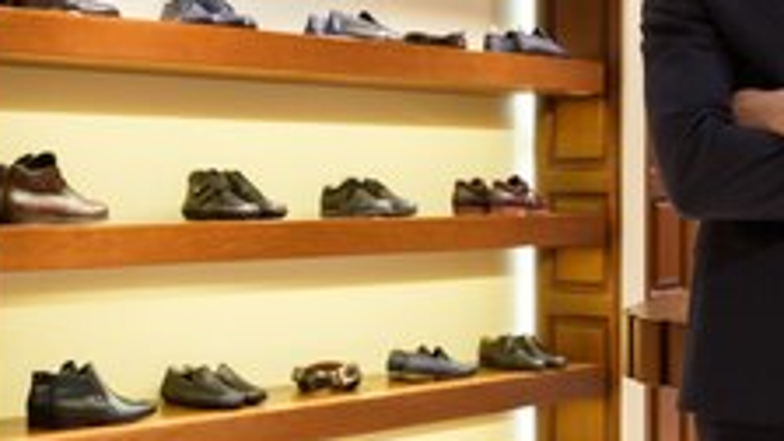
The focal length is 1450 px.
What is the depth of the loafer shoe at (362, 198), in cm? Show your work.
Edge pixels: (318, 205), (416, 206)
Real size across the view ≈ 28.7 cm
Apparent size = √((416 − 318)² + (206 − 205)²) = 98 px
Depth = focal length × real size / apparent size = 1450 × 28.7 / 98 = 424.6 cm
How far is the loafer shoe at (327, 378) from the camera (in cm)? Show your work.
Edge pixels: (292, 379), (363, 377)
Real size across the view ≈ 20.0 cm
Apparent size = √((363 − 292)² + (379 − 377)²) = 71 px
Depth = focal length × real size / apparent size = 1450 × 20.0 / 71 = 408.5 cm
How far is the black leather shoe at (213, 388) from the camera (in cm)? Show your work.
Edge pixels: (159, 394), (266, 394)
Real size across the view ≈ 27.9 cm
Apparent size = 266 − 159 = 107 px
Depth = focal length × real size / apparent size = 1450 × 27.9 / 107 = 378.1 cm
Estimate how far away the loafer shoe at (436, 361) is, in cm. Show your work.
Edge pixels: (386, 366), (474, 363)
Real size across the view ≈ 26.6 cm
Apparent size = √((474 − 386)² + (366 − 363)²) = 88 px
Depth = focal length × real size / apparent size = 1450 × 26.6 / 88 = 438.3 cm
